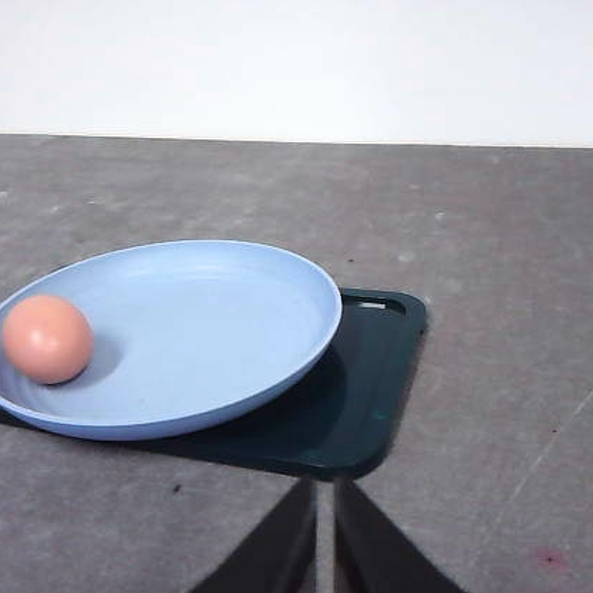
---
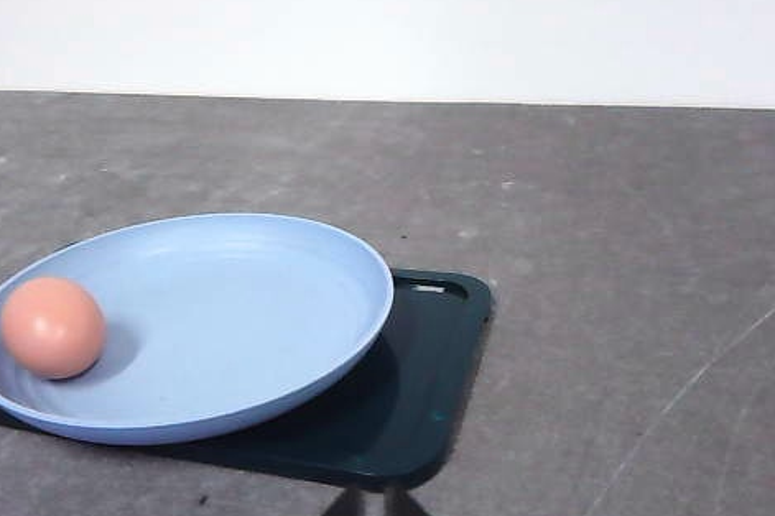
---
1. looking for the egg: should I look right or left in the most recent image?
Left.
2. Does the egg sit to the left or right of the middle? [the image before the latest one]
Left.
